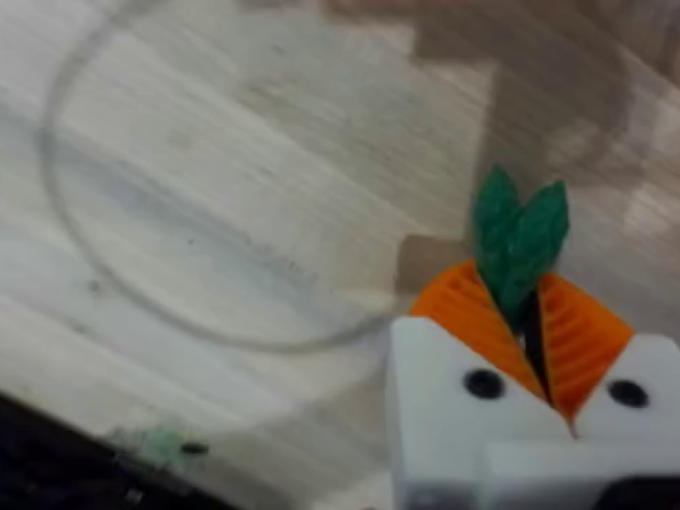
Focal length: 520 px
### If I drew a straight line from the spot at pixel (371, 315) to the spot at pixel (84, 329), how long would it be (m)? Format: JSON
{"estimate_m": 0.136}

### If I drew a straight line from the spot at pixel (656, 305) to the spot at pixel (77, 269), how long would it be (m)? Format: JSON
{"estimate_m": 0.250}

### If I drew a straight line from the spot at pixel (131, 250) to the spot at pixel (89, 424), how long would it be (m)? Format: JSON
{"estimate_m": 0.109}

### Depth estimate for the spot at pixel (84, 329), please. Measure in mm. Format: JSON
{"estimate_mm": 250}

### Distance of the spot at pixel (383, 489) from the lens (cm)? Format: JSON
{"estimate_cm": 26.8}

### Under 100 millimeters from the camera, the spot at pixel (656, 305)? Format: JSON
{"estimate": false}

